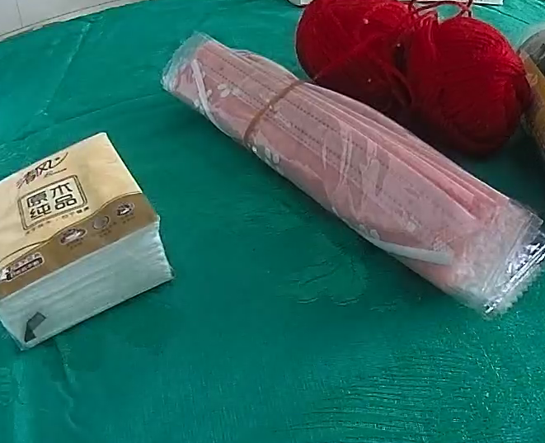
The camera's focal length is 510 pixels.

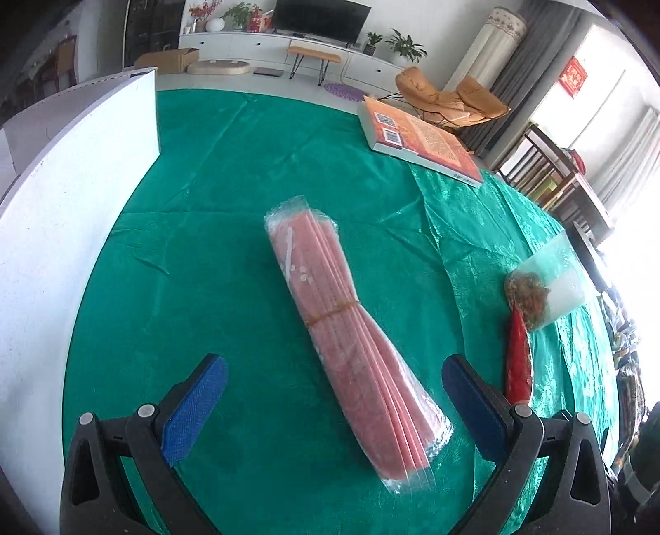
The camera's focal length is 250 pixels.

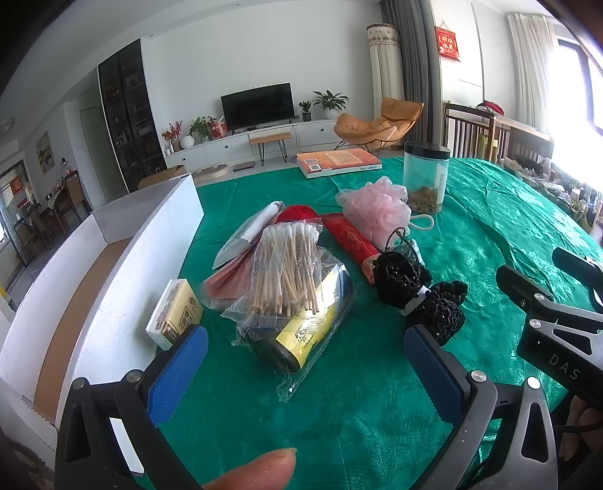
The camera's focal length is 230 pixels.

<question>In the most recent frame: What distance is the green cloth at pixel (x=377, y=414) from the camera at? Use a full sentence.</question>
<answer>The distance from the camera to the green cloth at pixel (x=377, y=414) comes out to 149 millimetres.</answer>
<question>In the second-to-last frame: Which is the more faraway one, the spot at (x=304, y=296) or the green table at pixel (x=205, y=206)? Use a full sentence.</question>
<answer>Of the spot at (x=304, y=296) and the green table at pixel (x=205, y=206), the camera is farther from the green table at pixel (x=205, y=206).</answer>
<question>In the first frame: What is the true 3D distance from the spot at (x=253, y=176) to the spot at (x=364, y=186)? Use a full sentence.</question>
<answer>From the spot at (x=253, y=176) to the spot at (x=364, y=186) it is 56 millimetres.</answer>
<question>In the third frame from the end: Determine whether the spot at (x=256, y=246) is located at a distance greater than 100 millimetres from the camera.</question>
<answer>yes</answer>
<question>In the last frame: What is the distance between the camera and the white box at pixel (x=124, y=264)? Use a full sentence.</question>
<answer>The distance between the lens and the white box at pixel (x=124, y=264) is 186 millimetres.</answer>
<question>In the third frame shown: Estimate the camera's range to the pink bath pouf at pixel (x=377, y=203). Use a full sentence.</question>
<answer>The pink bath pouf at pixel (x=377, y=203) sits 272 millimetres from the camera.</answer>
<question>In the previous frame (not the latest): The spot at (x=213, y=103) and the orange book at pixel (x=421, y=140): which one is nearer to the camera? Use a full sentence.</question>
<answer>Of the spot at (x=213, y=103) and the orange book at pixel (x=421, y=140), the camera is closer to the spot at (x=213, y=103).</answer>
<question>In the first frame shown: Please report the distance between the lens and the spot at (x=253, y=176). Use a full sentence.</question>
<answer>Relative to the camera, the spot at (x=253, y=176) sits at a depth of 202 millimetres.</answer>
